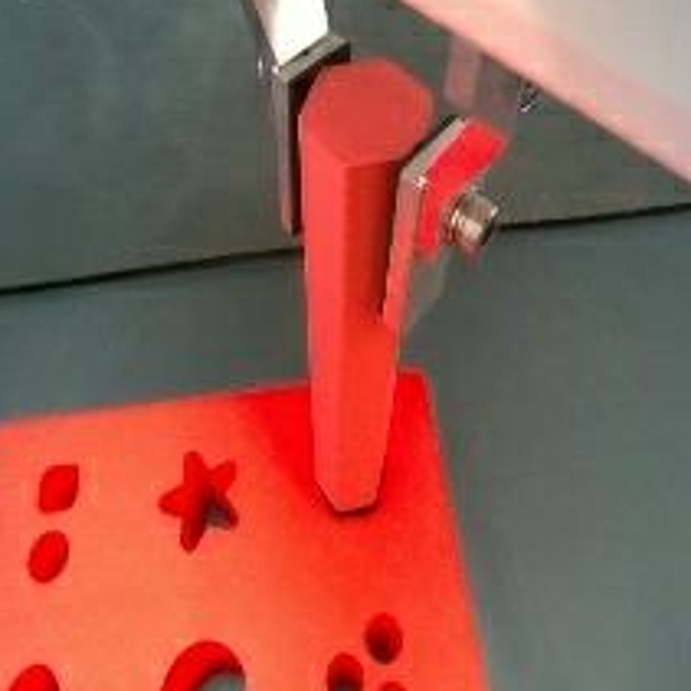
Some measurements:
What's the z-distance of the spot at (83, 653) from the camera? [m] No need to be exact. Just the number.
0.20
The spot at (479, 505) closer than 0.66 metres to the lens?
Yes
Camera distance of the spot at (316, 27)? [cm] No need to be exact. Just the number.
13
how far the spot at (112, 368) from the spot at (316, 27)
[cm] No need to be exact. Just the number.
26
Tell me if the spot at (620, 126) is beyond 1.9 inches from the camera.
Yes
